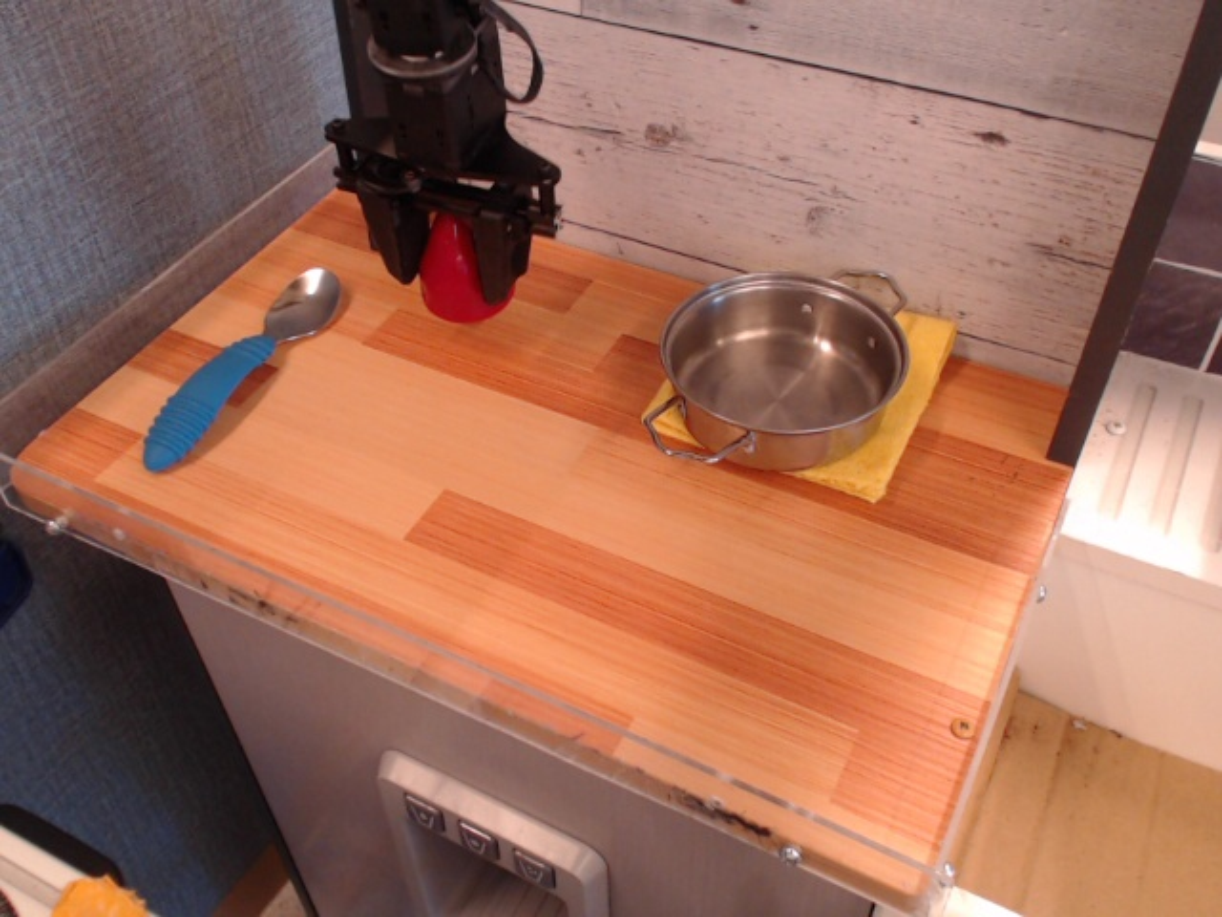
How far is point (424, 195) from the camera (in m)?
0.475
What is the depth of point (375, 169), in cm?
47.4
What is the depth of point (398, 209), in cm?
48.5
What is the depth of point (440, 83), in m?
0.422
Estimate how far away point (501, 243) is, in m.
0.464
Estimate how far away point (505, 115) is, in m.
0.474
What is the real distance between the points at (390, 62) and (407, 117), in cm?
2.6
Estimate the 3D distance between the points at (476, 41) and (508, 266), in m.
0.089
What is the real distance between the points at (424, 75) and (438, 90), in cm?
1.1
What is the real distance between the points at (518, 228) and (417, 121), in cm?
5.7
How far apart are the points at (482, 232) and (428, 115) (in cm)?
5.1
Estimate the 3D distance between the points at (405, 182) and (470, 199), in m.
0.031
